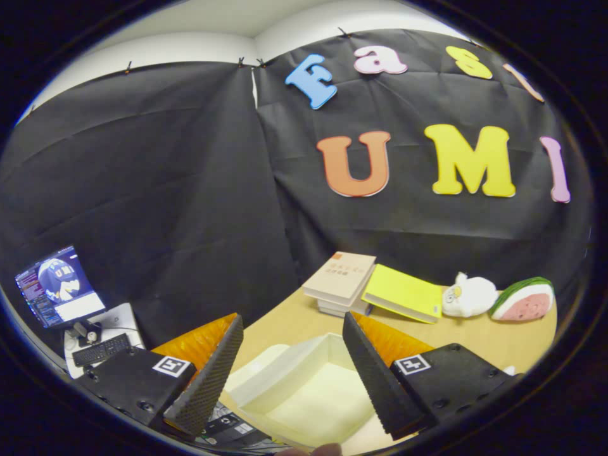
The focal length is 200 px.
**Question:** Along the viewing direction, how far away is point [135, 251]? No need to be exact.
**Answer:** ~22 inches

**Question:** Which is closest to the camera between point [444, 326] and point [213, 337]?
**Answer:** point [213, 337]

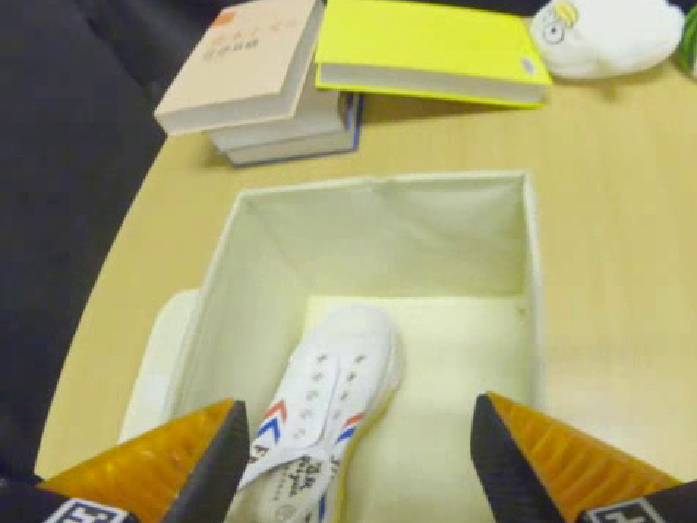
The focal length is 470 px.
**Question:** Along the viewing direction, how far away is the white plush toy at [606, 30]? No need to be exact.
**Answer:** ~16 inches

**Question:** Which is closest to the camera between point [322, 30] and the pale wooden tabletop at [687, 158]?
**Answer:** the pale wooden tabletop at [687, 158]

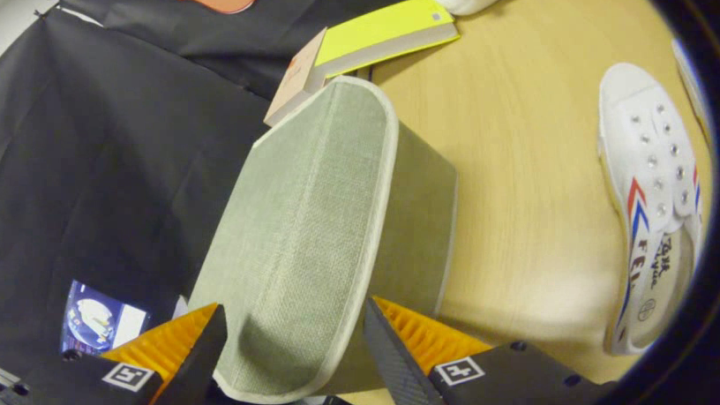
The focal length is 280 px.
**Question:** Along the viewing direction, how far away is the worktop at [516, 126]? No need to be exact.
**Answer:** ~10 inches

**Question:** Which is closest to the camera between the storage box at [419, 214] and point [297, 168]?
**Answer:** point [297, 168]

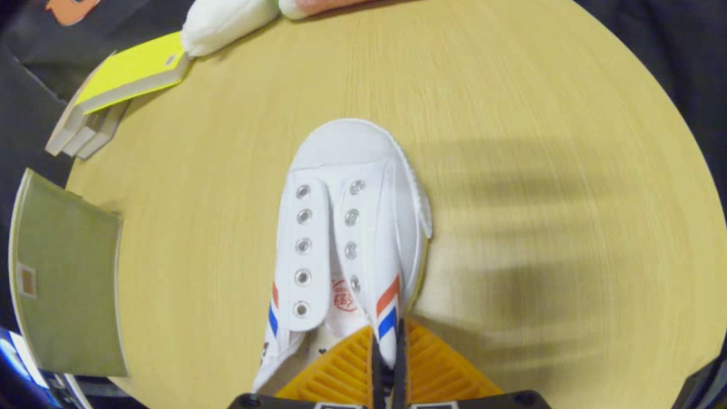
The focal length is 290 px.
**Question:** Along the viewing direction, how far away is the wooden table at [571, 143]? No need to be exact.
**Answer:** ~6 inches

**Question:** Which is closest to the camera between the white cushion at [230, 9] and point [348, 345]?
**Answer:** point [348, 345]

